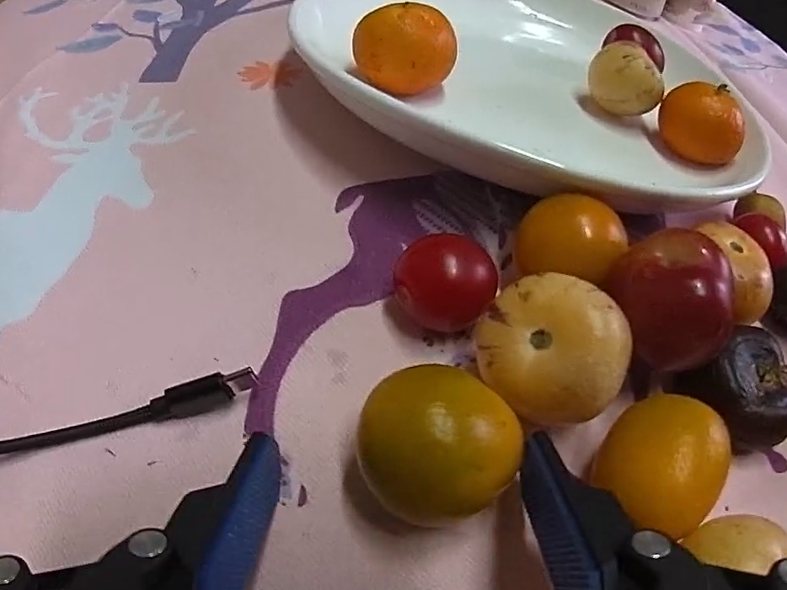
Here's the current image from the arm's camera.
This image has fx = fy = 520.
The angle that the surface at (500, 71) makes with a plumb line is 88 deg.
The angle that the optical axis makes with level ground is 50 deg.
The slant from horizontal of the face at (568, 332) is 32 deg.
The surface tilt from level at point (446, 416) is 7 deg.
